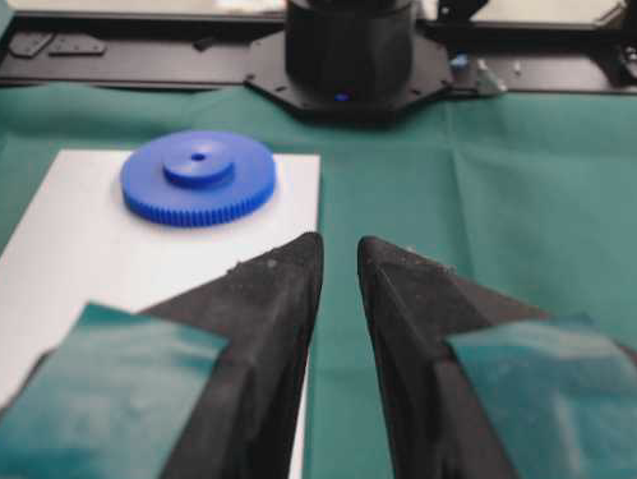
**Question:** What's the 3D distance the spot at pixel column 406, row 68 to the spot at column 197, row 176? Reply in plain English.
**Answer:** Looks like 8.9 inches.

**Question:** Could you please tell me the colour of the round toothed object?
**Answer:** Blue

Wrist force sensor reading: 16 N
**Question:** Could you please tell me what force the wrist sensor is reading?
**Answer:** The wrist force sensor is reading 16 N.

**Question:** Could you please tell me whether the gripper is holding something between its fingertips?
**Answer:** No, there is nothing between the fingertips.

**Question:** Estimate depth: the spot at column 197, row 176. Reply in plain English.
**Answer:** The depth is 22.1 inches.

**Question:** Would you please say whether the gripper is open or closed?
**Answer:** The gripper is open, with a gap between its fingertips.

